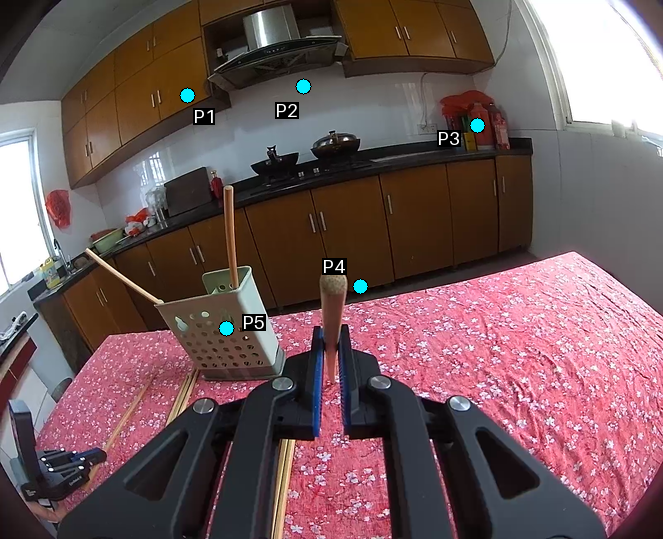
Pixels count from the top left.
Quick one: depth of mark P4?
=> The depth is 158 centimeters.
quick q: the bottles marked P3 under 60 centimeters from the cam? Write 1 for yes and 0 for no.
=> 0
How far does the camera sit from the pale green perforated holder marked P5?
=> About 28 centimeters from the camera.
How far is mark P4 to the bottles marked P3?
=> ~141 centimeters
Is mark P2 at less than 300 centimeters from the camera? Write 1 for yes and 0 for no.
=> 1
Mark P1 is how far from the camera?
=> Depth: 117 centimeters.
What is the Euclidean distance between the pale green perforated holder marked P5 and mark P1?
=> Looks like 169 centimeters.
